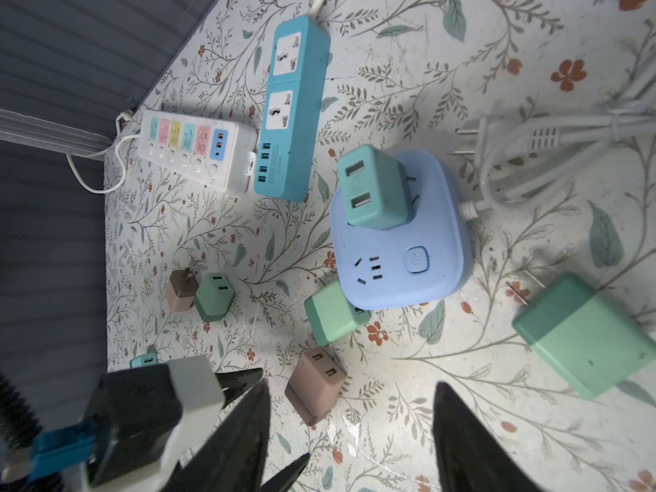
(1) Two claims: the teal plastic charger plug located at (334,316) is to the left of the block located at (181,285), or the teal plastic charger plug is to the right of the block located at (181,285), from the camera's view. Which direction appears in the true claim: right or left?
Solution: right
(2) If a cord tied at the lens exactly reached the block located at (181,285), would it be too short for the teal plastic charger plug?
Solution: no
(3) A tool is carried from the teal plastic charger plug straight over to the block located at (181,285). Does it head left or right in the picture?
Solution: left
